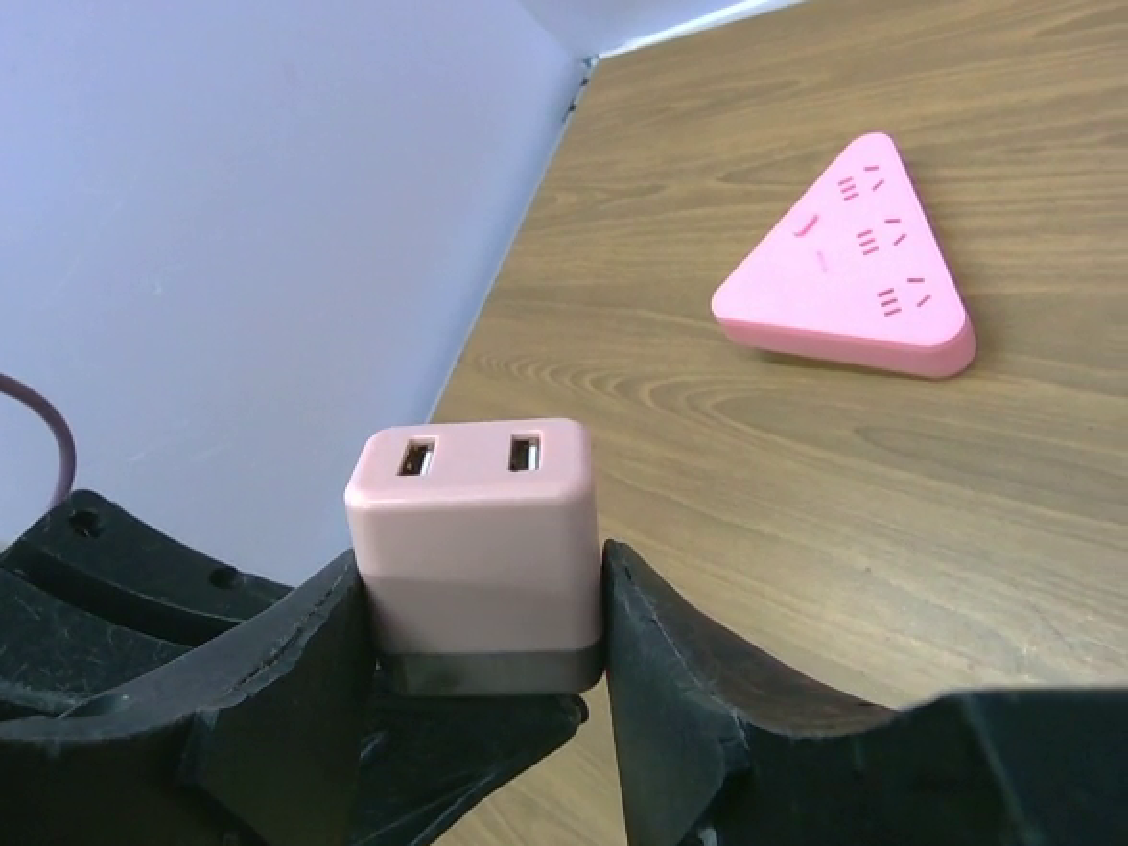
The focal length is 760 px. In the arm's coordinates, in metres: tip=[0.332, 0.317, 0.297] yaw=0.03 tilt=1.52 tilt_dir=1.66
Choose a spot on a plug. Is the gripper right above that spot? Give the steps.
Plug: at (472, 528)
Spot straight below the gripper: (983, 779)
Error right in the image ≈ 0.021 m, after correcting for the viewing angle (in raw pixels, the point is left of the landing spot)
Error up in the image ≈ -0.011 m, after correcting for the viewing angle (in raw pixels, the point is above the landing spot)
Image right, in the arm's axes = (cos(yaw), sin(yaw)) = (cos(0.03), sin(0.03)) = (1.000, 0.030)
Image up, in the arm's axes = (-sin(yaw), cos(yaw)) = (-0.030, 1.000)
Move = error right × image right + error up × image up = 0.021 × (1.000, 0.030) + (-0.011) × (-0.030, 1.000) = (0.021, -0.010) m
New position = tip + move = (0.332, 0.317) + (0.021, -0.010) = (0.353, 0.307) m
Length of the move = √(0.021² + (-0.010)²) = 0.023 m
Lined up (within 0.02 m)? 0.023 ≥ 0.02, so no
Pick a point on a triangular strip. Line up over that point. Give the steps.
Triangular strip: at (845, 259)
Spot straight below the gripper: (983, 779)
Error right in the image ≈ 0.033 m, after correcting for the viewing angle (in raw pixels, the point is left of the landing spot)
Error up in the image ≈ 0.242 m
Image right, in the arm's axes = (cos(yaw), sin(yaw)) = (cos(0.03), sin(0.03)) = (1.000, 0.030)
Image up, in the arm's axes = (-sin(yaw), cos(yaw)) = (-0.030, 1.000)
Move = error right × image right + error up × image up = 0.033 × (1.000, 0.030) + 0.242 × (-0.030, 1.000) = (0.026, 0.243) m
New position = tip + move = (0.332, 0.317) + (0.026, 0.243) = (0.358, 0.560) m
Length of the move = √(0.026² + 0.243²) = 0.244 m
Lined up already (within 0.02 m)? 0.244 ≥ 0.02, so no
